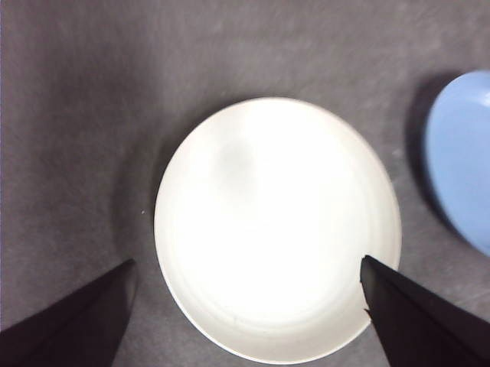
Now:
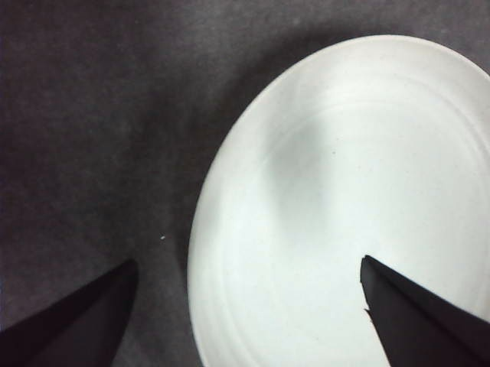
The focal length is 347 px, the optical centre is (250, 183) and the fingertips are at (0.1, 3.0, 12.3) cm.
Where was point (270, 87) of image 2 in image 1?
[209, 119]
